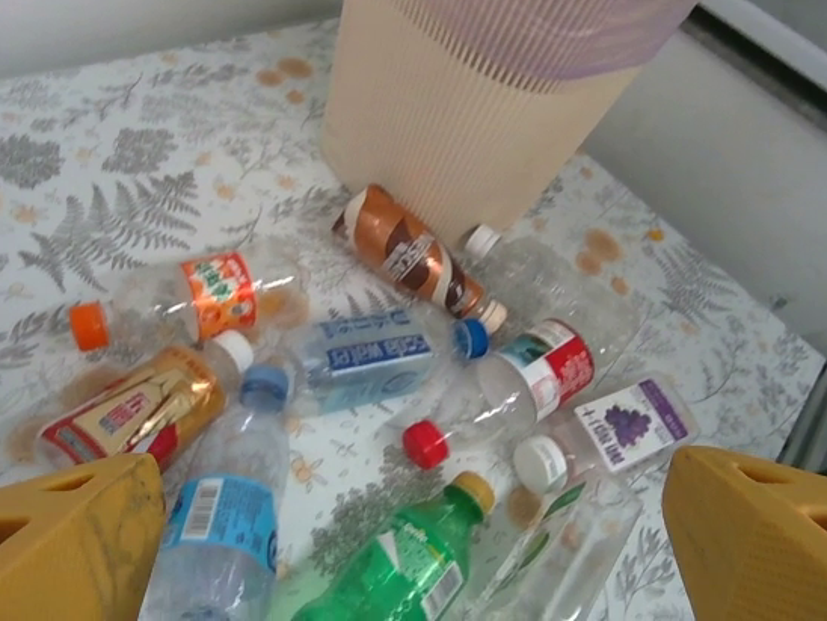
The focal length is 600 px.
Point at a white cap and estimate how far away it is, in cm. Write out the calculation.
Position in the image: (544, 469)
Endpoints: (519, 477), (563, 452)
Size in pixels = √((563 − 519)² + (477 − 452)²) = 51 px
Real size ≈ 3.8 cm
Distance from the camera = focal length × real size ÷ size in pixels = 600 × 3.8 ÷ 51 = 44.7 cm
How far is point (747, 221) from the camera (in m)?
0.788
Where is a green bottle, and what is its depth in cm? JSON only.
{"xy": [405, 576], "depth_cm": 32.4}
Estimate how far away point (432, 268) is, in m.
0.491
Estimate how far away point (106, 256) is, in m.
0.458
